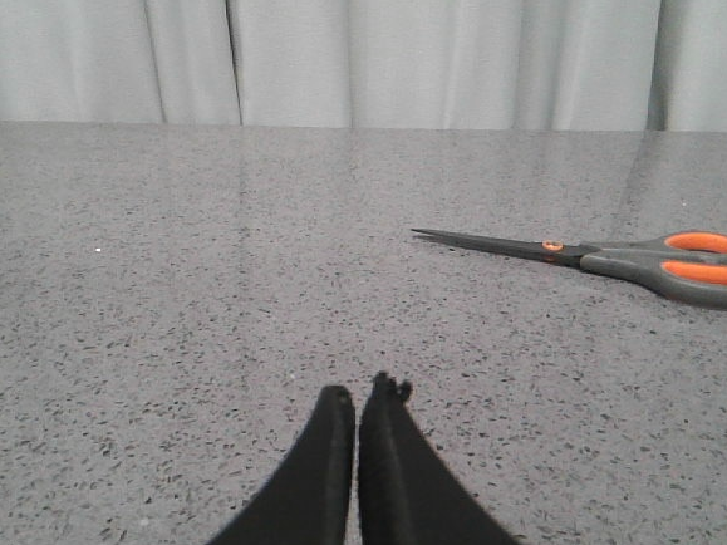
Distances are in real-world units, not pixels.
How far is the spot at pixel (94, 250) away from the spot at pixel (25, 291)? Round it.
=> 0.05 meters
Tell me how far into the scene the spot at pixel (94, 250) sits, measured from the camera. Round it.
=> 0.35 meters
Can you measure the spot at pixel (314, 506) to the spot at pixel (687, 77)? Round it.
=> 0.65 meters
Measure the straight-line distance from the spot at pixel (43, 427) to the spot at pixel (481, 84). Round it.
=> 0.48 meters
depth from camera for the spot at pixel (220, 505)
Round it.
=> 0.20 meters
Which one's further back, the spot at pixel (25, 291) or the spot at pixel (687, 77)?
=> the spot at pixel (687, 77)
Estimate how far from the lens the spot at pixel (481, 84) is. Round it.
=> 0.58 meters
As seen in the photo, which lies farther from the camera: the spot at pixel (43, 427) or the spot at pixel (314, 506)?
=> the spot at pixel (43, 427)
